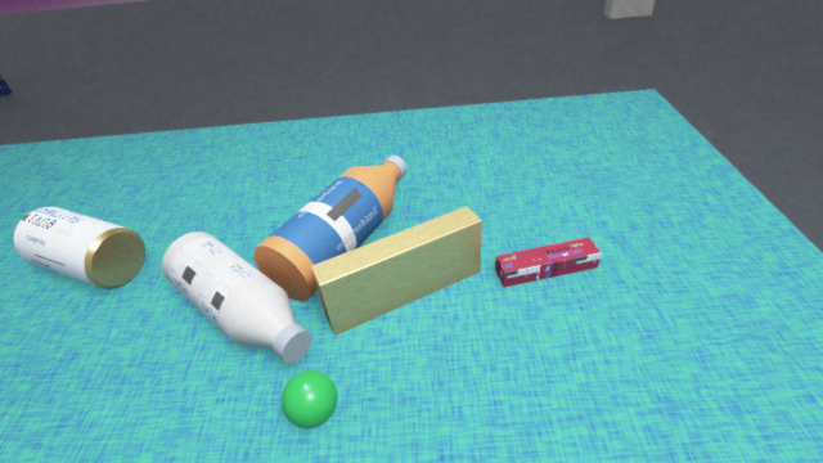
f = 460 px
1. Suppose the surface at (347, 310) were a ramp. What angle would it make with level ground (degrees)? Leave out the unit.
90
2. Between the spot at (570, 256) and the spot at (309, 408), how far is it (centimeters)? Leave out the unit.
28
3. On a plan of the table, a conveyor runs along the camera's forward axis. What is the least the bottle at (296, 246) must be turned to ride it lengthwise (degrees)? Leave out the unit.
35
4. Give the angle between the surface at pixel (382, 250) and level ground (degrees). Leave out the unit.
0
